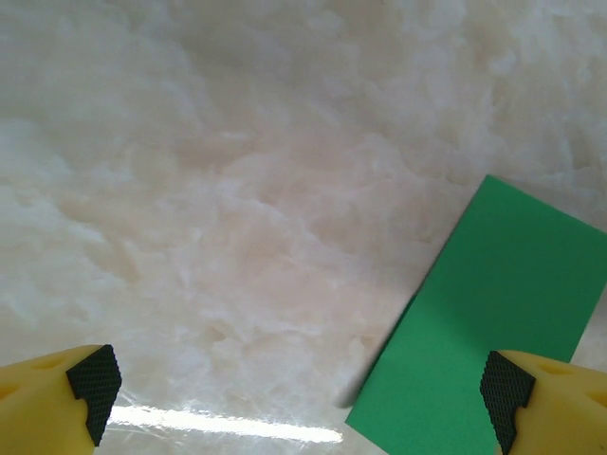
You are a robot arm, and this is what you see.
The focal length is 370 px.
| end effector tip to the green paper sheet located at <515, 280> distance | 0.21m. |
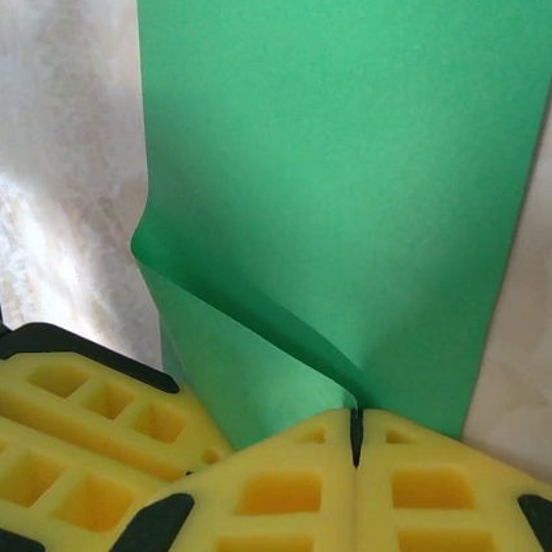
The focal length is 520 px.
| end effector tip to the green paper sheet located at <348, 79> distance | 0.06m. |
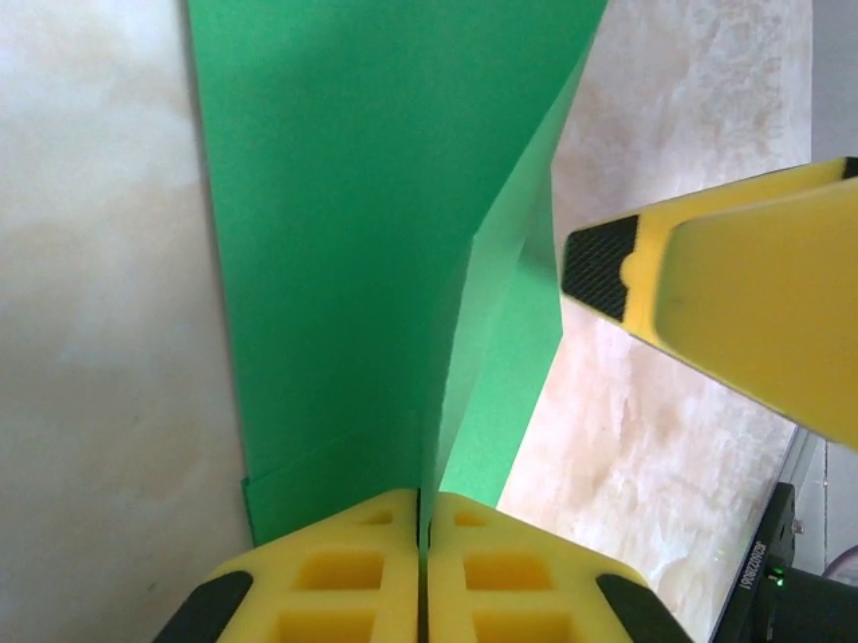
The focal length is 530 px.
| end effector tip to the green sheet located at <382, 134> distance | 0.07m. |
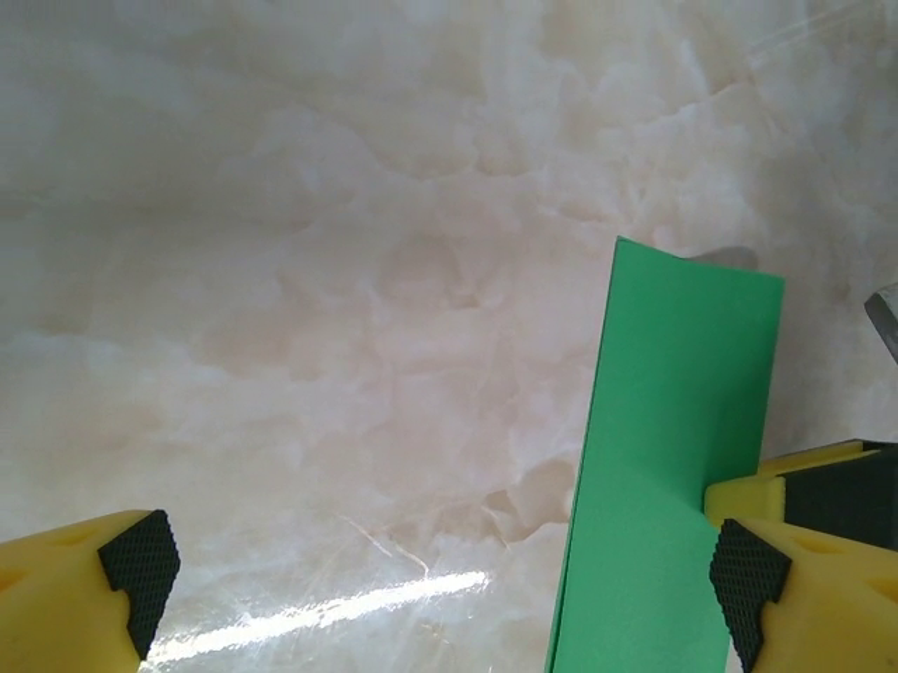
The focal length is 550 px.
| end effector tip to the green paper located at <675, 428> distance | 0.17m. |
